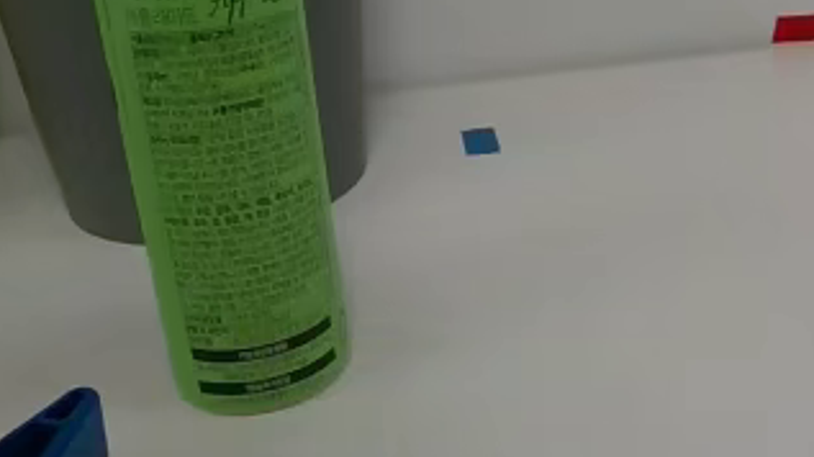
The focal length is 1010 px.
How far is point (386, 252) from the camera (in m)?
0.448
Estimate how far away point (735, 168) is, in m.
0.509
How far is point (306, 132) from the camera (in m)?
0.326
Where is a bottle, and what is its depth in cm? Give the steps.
Pixel: (199, 6)
Opposite edges: (118, 107), (311, 77)
Apparent span = sqrt((311 - 118)^2 + (107 - 77)^2) = 195 px
Real span: about 6.0 cm
Depth = focal length * real span / apparent span = 1010 * 6.0 / 195 = 31.1 cm
